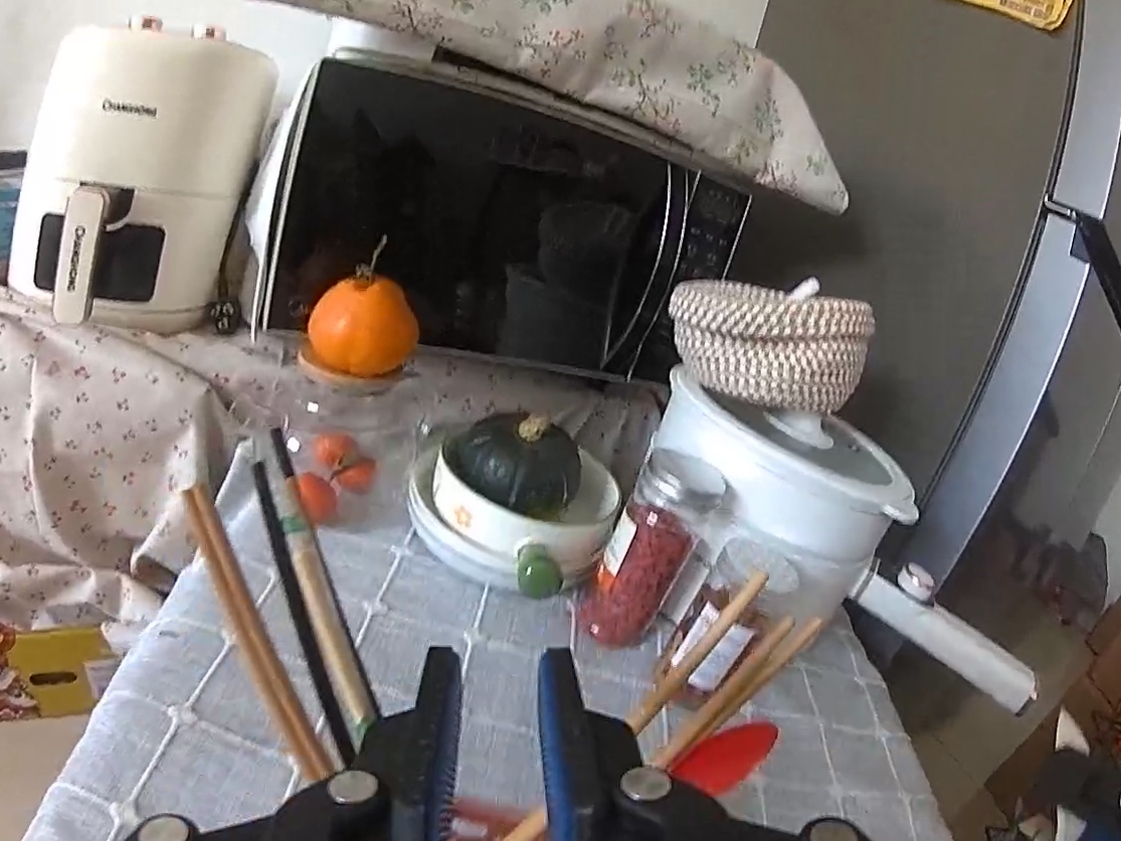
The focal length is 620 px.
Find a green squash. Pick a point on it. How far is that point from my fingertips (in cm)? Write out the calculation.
Where the fingertips would meet: pixel (499, 673), depth ≈ 13.1 cm
Green squash: pixel (519, 463), depth ≈ 46.0 cm
Forward = object depth − fingertip depth = 46.0 − 13.1 = 32.9 cm
Right of the fingertips ≈ 1.4 cm
Down from the fingertips ≈ -7.1 cm
Distance = √(forward² + right² + down²) = √(32.9² + 1.4² + (-7.1)²) = 33.7 cm
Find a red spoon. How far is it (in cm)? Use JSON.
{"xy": [720, 762], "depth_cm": 18.8}
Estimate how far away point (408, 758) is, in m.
0.085
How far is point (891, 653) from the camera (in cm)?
57.6
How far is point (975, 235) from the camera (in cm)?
46.3
